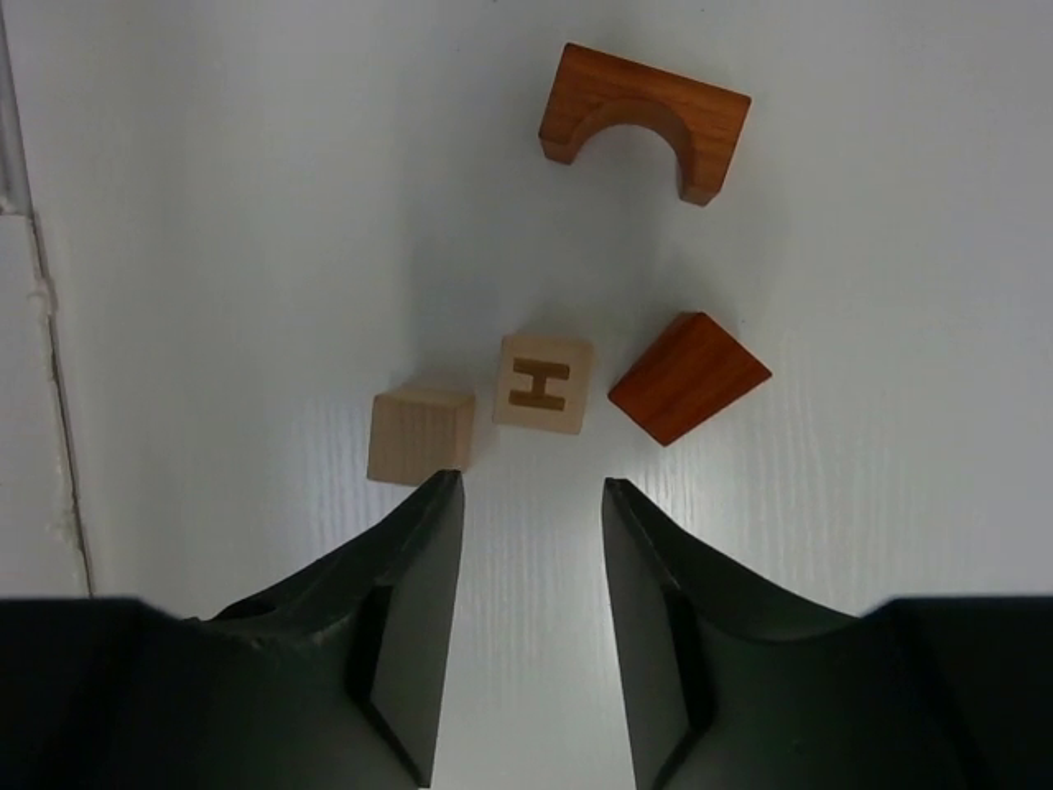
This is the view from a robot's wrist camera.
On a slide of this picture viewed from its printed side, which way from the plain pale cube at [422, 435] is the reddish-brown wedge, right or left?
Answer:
Right
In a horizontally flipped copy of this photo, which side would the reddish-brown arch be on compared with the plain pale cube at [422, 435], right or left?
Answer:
Left
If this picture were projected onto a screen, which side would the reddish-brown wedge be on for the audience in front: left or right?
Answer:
Right
